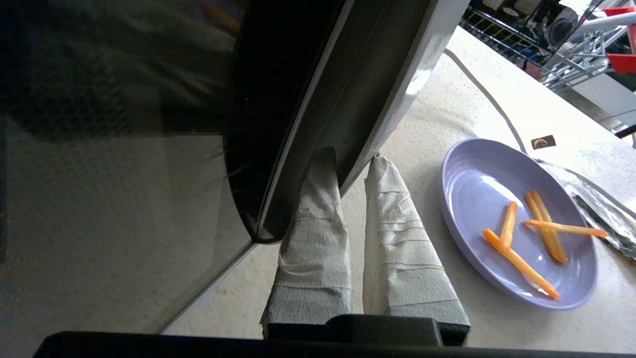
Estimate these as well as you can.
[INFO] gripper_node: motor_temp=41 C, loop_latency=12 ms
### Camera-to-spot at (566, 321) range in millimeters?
322 millimetres

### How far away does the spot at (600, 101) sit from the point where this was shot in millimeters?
2034 millimetres

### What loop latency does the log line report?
The log line reports a loop latency of 12 ms.

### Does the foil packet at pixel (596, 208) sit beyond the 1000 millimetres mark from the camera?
no

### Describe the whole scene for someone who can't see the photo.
Two gripper fingers wrapped in pale tape reach toward the edge of a dark, glossy door that seems to belong to an appliance on a light countertop. To the right is a purple plate holding a few orange-yellow sticks that look like fries. A cable and a silvery packet lie nearby, with metal wire racks or carts in the background.

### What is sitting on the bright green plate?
The plate is actually pale purple, and it has orange-yellow sticks that look like fries on it.

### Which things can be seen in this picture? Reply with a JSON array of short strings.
["purple plate", "fry-like sticks", "gripper fingers wrapped in tape", "dark glossy appliance door", "light countertop", "cable", "silvery crinkled packet", "metal wire rack or cart"]

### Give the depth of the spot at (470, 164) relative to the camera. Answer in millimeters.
388 millimetres

